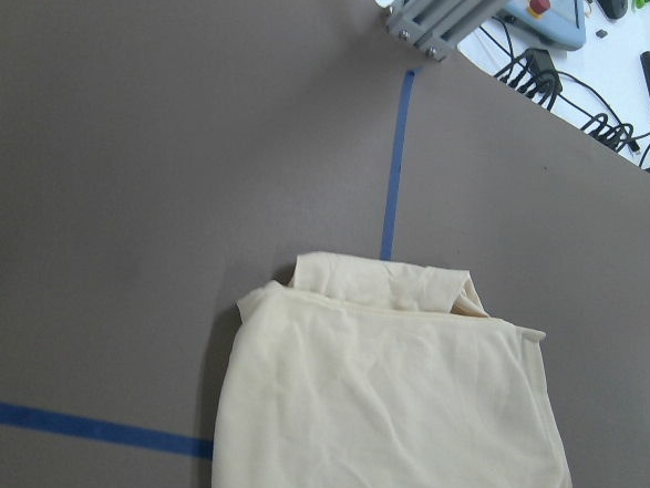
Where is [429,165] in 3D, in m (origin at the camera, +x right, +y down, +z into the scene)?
(0.090, -0.068, 0.448)

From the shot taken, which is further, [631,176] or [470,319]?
[631,176]

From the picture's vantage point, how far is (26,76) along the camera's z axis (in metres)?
0.296

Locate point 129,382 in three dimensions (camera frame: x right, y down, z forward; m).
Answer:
(-0.106, 0.075, 0.279)

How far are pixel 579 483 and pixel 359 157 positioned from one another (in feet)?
1.075

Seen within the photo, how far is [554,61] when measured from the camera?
2.626ft

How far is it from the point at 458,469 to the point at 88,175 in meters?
0.315

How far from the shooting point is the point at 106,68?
0.323 meters

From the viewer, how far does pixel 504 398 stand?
0.405 m

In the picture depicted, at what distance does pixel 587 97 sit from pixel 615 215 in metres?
0.328

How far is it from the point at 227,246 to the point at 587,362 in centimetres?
35.9

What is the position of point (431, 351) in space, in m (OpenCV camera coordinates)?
(0.078, 0.079, 0.380)

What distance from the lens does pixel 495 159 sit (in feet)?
1.631

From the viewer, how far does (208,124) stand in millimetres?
348

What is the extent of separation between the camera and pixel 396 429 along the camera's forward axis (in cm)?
34.7

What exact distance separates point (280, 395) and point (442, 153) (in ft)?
0.872

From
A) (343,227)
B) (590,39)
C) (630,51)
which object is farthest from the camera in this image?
(630,51)

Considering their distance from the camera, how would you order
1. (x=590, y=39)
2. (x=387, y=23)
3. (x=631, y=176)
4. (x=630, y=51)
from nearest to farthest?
(x=387, y=23) < (x=631, y=176) < (x=590, y=39) < (x=630, y=51)

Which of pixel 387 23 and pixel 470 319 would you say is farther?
pixel 387 23

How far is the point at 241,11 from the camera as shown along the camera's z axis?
15.39 inches

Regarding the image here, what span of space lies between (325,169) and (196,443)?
0.209 metres

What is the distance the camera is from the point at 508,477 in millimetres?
387

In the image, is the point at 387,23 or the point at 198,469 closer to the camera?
the point at 198,469
